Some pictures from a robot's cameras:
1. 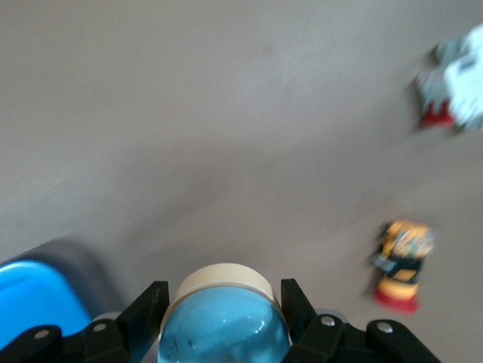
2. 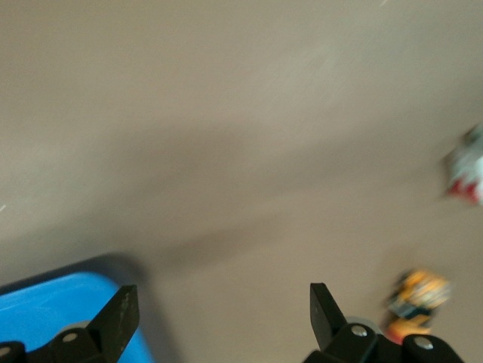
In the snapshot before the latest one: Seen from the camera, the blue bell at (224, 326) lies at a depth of 4.6in.
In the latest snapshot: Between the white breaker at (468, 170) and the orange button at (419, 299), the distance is 5.3in.
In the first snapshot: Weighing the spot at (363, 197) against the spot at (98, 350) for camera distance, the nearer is the spot at (98, 350).
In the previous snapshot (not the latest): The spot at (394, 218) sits 11.0in from the camera.
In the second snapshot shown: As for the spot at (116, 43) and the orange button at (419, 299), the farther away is the orange button at (419, 299).
